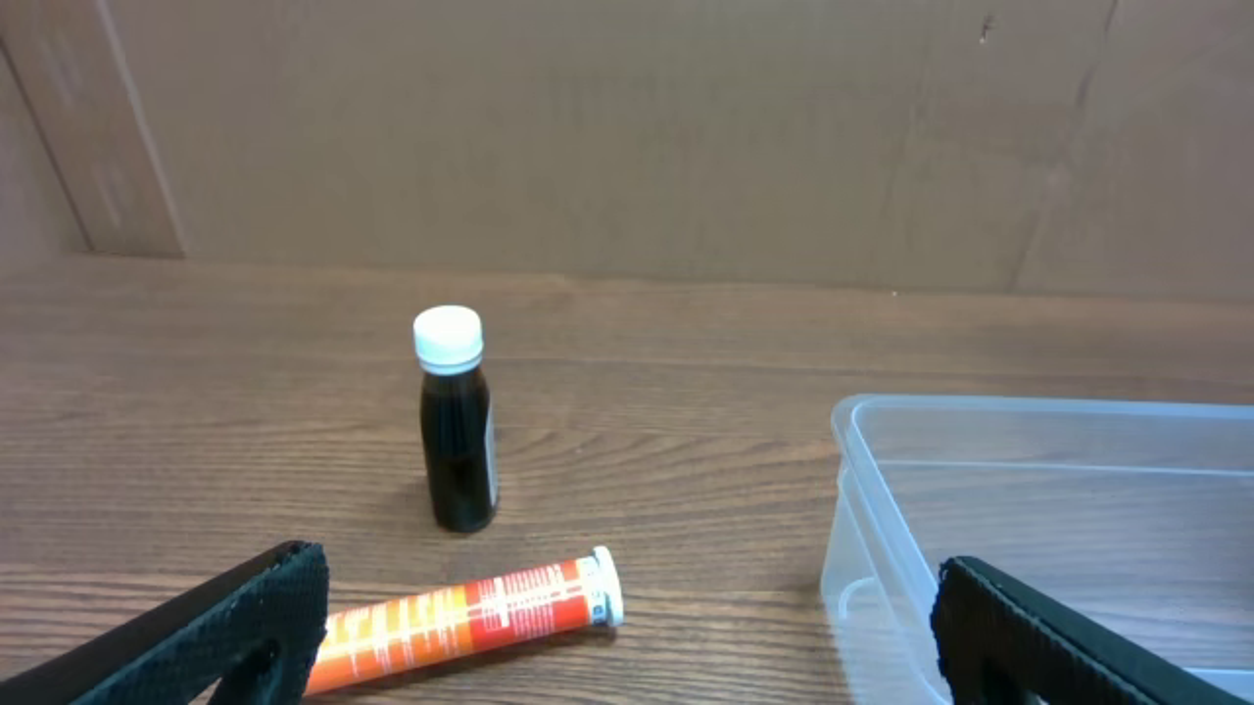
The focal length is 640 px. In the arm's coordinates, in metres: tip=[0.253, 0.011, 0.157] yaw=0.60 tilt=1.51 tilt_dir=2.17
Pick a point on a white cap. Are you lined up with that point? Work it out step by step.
White cap: at (445, 324)
Where the gripper would land if lowered straight down: below the image
Error right in the image ≈ -0.078 m
Error up in the image ≈ 0.188 m
Image right, in the arm's axes = (cos(yaw), sin(yaw)) = (cos(0.60), sin(0.60)) = (0.825, 0.565)
Image up, in the arm's axes = (-sin(yaw), cos(yaw)) = (-0.565, 0.825)
Move = error right · image right + error up · image up = -0.078 · (0.825, 0.565) + 0.188 · (-0.565, 0.825) = (-0.171, 0.111) m
Target = tip + move = (0.253, 0.011) + (-0.171, 0.111) = (0.082, 0.122) m
Length of the move = √((-0.171)² + 0.111²) = 0.204 m
Lined up (within 0.02 m)? 0.204 ≥ 0.02, so no
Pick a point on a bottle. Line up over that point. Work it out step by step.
Bottle: at (455, 412)
Where the gripper would land if lowered straight down: below the image
Error right in the image ≈ -0.074 m
Error up in the image ≈ 0.174 m
Image right, in the arm's axes = (cos(yaw), sin(yaw)) = (cos(0.60), sin(0.60)) = (0.825, 0.565)
Image up, in the arm's axes = (-sin(yaw), cos(yaw)) = (-0.565, 0.825)
Move = error right · image right + error up · image up = -0.074 · (0.825, 0.565) + 0.174 · (-0.565, 0.825) = (-0.159, 0.102) m
Target = tip + move = (0.253, 0.011) + (-0.159, 0.102) = (0.094, 0.113) m
Length of the move = √((-0.159)² + 0.102²) = 0.189 m
Lined up already (within 0.02 m)? 0.189 ≥ 0.02, so no
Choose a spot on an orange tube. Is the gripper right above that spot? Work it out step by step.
Orange tube: at (420, 629)
Where the gripper would land if lowered straight down: below the image
Error right in the image ≈ -0.073 m
Error up in the image ≈ 0.096 m
Image right, in the arm's axes = (cos(yaw), sin(yaw)) = (cos(0.60), sin(0.60)) = (0.825, 0.565)
Image up, in the arm's axes = (-sin(yaw), cos(yaw)) = (-0.565, 0.825)
Move = error right · image right + error up · image up = -0.073 · (0.825, 0.565) + 0.096 · (-0.565, 0.825) = (-0.114, 0.038) m
Target = tip + move = (0.253, 0.011) + (-0.114, 0.038) = (0.139, 0.049) m
Length of the move = √((-0.114)² + 0.038²) = 0.120 m
Lined up (within 0.02 m)? 0.120 ≥ 0.02, so no
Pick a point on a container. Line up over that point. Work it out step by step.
Container: at (1090, 492)
Where the gripper would land if lowered straight down: below the image
Error right in the image ≈ 0.222 m
Error up in the image ≈ 0.158 m
Image right, in the arm's axes = (cos(yaw), sin(yaw)) = (cos(0.60), sin(0.60)) = (0.825, 0.565)
Image up, in the arm's axes = (-sin(yaw), cos(yaw)) = (-0.565, 0.825)
Move = error right · image right + error up · image up = 0.222 · (0.825, 0.565) + 0.158 · (-0.565, 0.825) = (0.094, 0.256) m
Target = tip + move = (0.253, 0.011) + (0.094, 0.256) = (0.347, 0.267) m
Length of the move = √(0.094² + 0.256²) = 0.273 m
Lined up already (within 0.02 m)? 0.273 ≥ 0.02, so no
